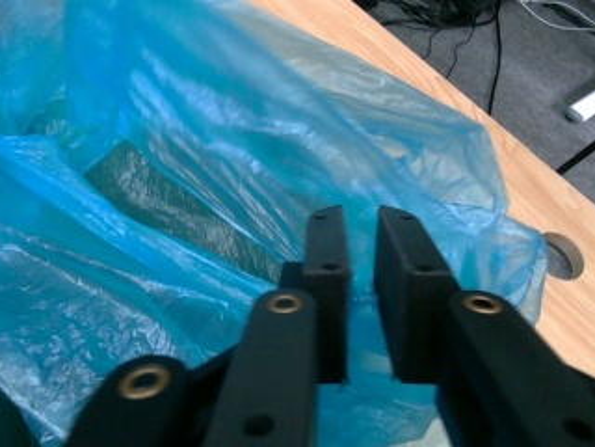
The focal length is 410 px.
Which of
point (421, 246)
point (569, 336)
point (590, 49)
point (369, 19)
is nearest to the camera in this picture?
point (421, 246)

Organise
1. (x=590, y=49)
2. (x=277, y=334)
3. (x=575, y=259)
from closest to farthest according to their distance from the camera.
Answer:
(x=277, y=334) < (x=575, y=259) < (x=590, y=49)

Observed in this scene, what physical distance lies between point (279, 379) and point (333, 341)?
25 mm

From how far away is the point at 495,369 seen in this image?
0.052 m

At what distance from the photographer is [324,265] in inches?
3.17

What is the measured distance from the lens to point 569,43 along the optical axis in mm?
1536

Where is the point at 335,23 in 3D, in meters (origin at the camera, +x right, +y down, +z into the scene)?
(0.049, -0.254, 0.510)

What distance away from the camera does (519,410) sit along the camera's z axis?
45mm

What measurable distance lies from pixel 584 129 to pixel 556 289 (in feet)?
4.175

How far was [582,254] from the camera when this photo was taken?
1.225 feet

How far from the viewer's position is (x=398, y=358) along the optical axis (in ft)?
0.253

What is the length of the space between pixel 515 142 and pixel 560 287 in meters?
0.170

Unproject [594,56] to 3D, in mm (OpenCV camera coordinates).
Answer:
(1163, -653, 1510)

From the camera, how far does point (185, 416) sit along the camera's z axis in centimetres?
5.5

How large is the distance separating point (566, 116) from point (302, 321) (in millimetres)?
1619

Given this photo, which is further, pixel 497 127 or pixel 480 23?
pixel 480 23

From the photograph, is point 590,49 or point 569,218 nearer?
point 569,218

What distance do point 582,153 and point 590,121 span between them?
473 mm

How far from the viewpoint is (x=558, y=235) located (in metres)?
0.383

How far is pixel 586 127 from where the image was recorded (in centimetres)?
131.8

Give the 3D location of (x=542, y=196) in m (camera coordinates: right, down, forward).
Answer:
(0.253, -0.028, 0.403)

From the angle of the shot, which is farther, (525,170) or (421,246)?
(525,170)
